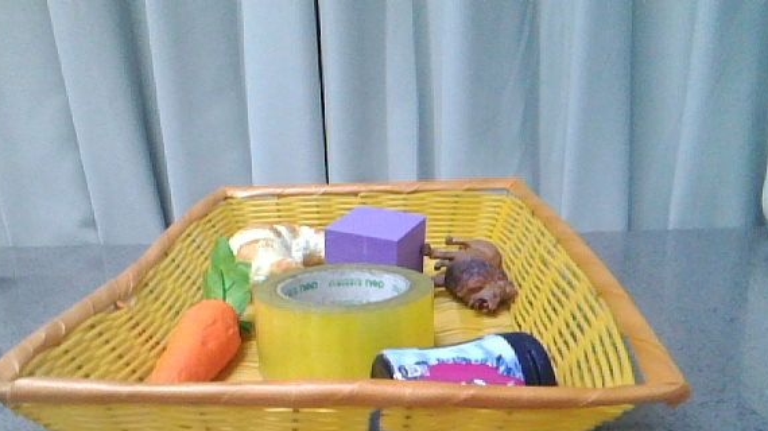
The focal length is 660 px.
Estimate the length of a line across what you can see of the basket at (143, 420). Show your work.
True size: about 29.1 cm
Opposite edges: (21, 341), (643, 318)
Apparent size = sqrt((643 - 21)^2 + (341 - 318)^2) = 622 px
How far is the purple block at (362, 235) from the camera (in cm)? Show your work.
True size: about 7.7 cm
Opposite edges: (325, 233), (423, 240)
Apparent size = sqrt((423 - 325)^2 + (240 - 233)^2) = 98 px
Distance = focal length * true size / apparent size = 660 * 7.7 / 98 = 51.9 cm
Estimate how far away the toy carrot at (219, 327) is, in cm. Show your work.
True size: about 3.8 cm
Opposite edges: (186, 310), (240, 338)
Apparent size = sqrt((240 - 186)^2 + (338 - 310)^2) = 61 px
Distance = focal length * true size / apparent size = 660 * 3.8 / 61 = 41.1 cm
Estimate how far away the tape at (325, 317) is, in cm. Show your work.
True size: about 10.3 cm
Opposite edges: (255, 322), (433, 319)
Apparent size = sqrt((433 - 255)^2 + (322 - 319)^2) = 178 px
Distance = focal length * true size / apparent size = 660 * 10.3 / 178 = 38.2 cm
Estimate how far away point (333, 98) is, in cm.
72.6
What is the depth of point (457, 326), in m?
0.471
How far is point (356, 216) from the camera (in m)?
0.520
